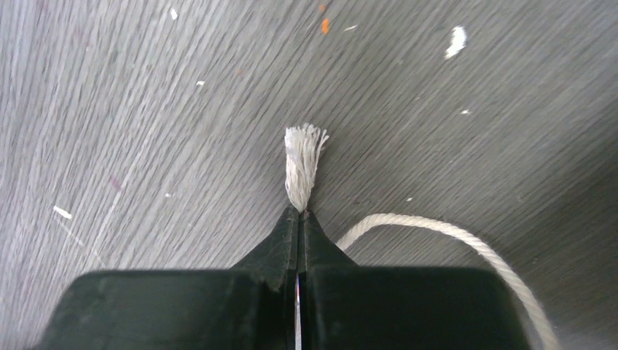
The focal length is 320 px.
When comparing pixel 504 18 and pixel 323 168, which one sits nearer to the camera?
pixel 504 18

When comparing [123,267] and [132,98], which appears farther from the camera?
[123,267]

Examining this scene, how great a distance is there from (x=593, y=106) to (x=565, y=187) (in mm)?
38

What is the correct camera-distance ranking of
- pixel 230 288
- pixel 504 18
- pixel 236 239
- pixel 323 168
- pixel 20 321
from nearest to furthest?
1. pixel 230 288
2. pixel 504 18
3. pixel 323 168
4. pixel 236 239
5. pixel 20 321

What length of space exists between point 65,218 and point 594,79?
9.18 inches

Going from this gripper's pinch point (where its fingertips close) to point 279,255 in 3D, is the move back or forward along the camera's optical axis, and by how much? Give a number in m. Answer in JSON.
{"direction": "back", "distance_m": 0.059}

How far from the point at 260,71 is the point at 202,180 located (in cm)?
5.6

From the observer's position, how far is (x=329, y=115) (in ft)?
0.405

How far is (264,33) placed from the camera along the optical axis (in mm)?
107

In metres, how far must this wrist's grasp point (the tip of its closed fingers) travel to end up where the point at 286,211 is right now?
0.013

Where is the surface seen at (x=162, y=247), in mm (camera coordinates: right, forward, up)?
(-74, 162, -35)

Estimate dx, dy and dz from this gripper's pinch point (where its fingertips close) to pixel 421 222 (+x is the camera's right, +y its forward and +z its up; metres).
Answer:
(0.060, 0.004, -0.003)

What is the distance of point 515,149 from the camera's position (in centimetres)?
13.2

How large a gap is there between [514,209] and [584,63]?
67mm

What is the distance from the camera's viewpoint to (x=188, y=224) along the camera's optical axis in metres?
0.154

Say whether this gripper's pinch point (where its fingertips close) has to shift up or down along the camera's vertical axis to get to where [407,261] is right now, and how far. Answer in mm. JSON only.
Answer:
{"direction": "down", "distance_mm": 26}

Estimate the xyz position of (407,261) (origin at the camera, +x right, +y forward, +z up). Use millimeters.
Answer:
(55, 168, -44)

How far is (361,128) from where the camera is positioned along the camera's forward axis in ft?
0.416

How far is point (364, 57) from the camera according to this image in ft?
0.367

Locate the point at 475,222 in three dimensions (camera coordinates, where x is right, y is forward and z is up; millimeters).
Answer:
(84, 154, -21)

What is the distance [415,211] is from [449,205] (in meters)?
0.016

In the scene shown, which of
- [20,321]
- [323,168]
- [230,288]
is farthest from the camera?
[20,321]

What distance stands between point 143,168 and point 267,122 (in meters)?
0.059

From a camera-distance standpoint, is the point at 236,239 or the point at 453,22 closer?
the point at 453,22

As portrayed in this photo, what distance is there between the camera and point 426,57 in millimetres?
112

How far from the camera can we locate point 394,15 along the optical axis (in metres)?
0.105

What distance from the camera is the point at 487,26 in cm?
10.6
